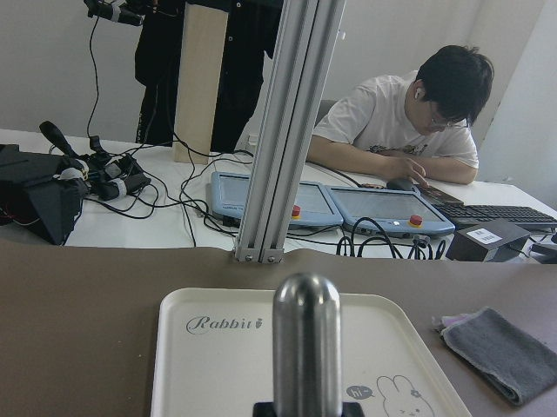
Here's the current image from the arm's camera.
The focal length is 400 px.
quick q: point 169,211 under 60 cm from the cam?
No.
Estimate the distance between the camera and point 134,366. Use cm. Tell me briefly.
45.2 cm from the camera.
Please tell me the depth of point 24,211 as seen from the camera. Use cm. Tell me briefly.
64.8 cm.
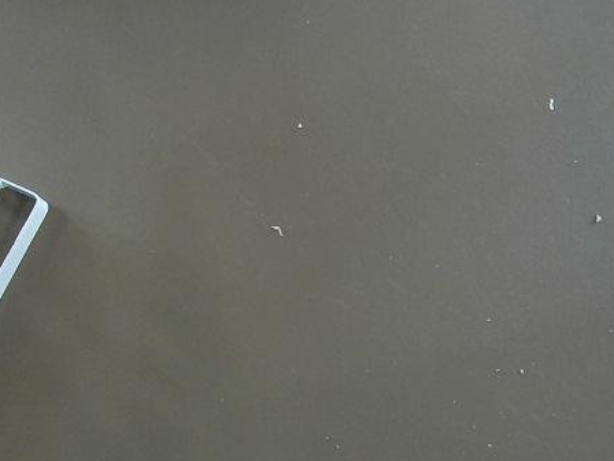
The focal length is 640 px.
quick q: point 148,349 under 20 cm from the cam?
No.
Estimate the distance between the camera and point 250,159. Use cm. Tell me briefly.
36.4 cm from the camera.
Please tell me the depth of point 483,51 as seen from the camera. Use cm. Tell me briefly.
38.6 cm.
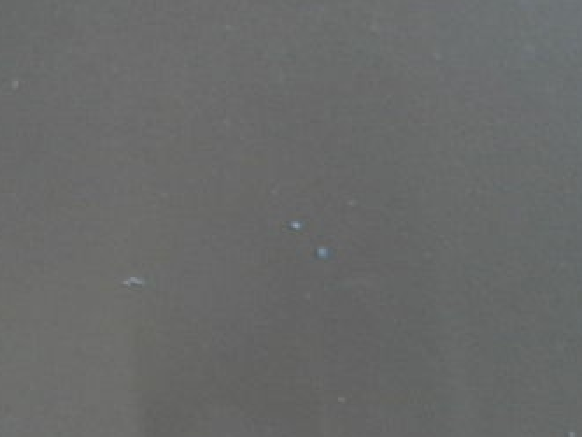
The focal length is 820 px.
quick q: point 121,329 under 7 cm from the cam?
No.
Estimate the distance between the camera and point 78,227. Use cm. Tell me briefly.
15.0 cm from the camera.
Please tell me the depth of point 7,430 as seen from the camera. Use cm. Tell me briefly.
14.9 cm.
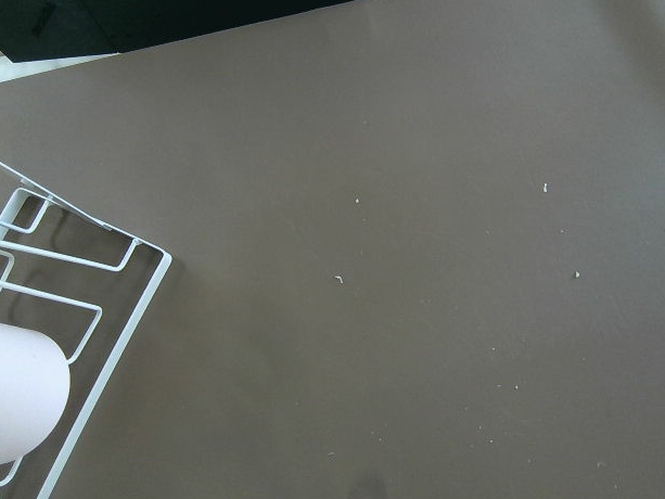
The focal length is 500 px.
quick q: point 440,368 under 10 cm from the cam?
No.
Estimate the distance between the camera and point 266,125. Use cm. Tell me briefly.
41.4 cm from the camera.
Please tell me the depth of point 353,264 as seen from the camera. Use cm. Tell me briefly.
38.4 cm.
